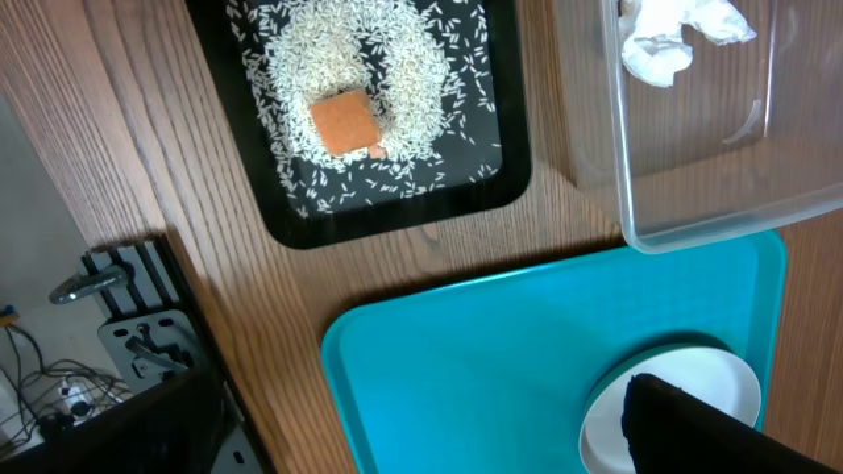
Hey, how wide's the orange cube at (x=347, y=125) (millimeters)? approximately 36 mm
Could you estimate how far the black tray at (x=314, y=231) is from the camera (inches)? approximately 12.8 in
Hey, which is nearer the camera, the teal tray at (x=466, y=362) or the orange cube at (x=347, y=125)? the orange cube
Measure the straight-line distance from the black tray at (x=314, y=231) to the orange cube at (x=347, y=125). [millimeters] approximately 87 mm
